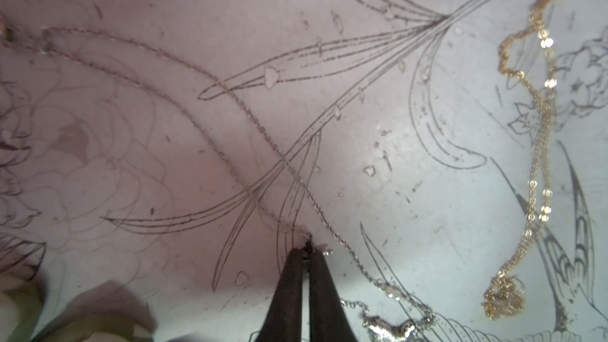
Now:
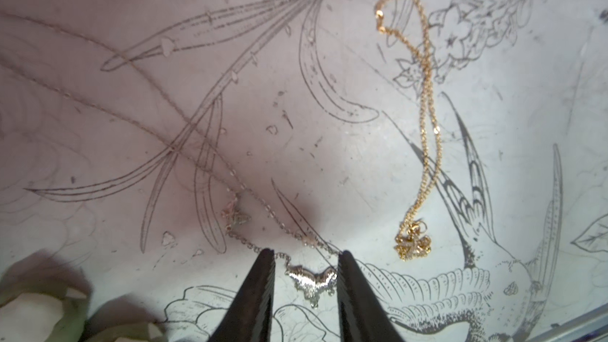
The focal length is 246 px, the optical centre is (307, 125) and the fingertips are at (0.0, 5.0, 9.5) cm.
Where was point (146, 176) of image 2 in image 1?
[228, 212]
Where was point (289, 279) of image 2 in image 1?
[366, 330]
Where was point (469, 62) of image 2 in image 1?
[593, 110]
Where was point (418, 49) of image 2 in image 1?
[540, 93]
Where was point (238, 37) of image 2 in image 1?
[347, 71]
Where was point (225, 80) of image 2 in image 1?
[327, 116]
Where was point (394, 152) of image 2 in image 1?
[497, 203]
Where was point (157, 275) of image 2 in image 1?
[225, 316]
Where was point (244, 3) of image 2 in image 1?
[359, 35]
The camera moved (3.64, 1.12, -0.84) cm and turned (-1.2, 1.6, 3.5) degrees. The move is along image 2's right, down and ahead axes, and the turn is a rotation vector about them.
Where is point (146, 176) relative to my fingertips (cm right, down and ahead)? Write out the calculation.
In image 1: (228, 212)
Lens distortion: small
Without the rotation = (228, 212) rotated by (1.2, -1.6, -3.5) degrees = (226, 212)
Parallax in x = 226 - 146 = 80 px
Pixels from centre = 226 - 307 = -81 px
Depth = (focal length * move right - pixels from centre * move ahead) / parallax = (246 * 3.64 - (-81) * (-0.84)) / 80 = (895.44 - 68.04) / 80 = 827.4 / 80 = 10.3 cm
Right of the camera = (x - centre x) * depth / focal length = (146 - 307) * 10.3 / 246 = -6.7 cm
Down from the camera = (y - centre y) * depth / focal length = (176 - 125) * 10.3 / 246 = 2.1 cm
From the fingertips = (right, down, depth) - fingertips = (-6.7, 2.1, 10.3) - (0.0, 5.0, 9.5) = (-6.7, -2.9, 0.8) cm
Would the fingertips close on that exact spot? no
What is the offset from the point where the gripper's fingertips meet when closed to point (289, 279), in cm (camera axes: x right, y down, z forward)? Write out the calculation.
In image 1: (366, 330)
Lens distortion: small
Without the rotation = (366, 330) rotated by (1.2, -1.6, -3.5) degrees = (370, 316)
Parallax in x = 370 - 289 = 81 px
Pixels from centre = 370 - 307 = 63 px
Depth = (focal length * move right - pixels from centre * move ahead) / parallax = (246 * 3.64 - 63 * (-0.84)) / 81 = (895.44 - (-52.92)) / 81 = 948.36 / 81 = 11.7 cm
Right of the camera ≈ -0.9 cm
Down from the camera ≈ 6.8 cm
From the fingertips = (right, down, depth) - fingertips = (-0.9, 6.8, 11.7) - (0.0, 5.0, 9.5) = (-0.9, 1.8, 2.2) cm
Would the fingertips close on that exact spot? no
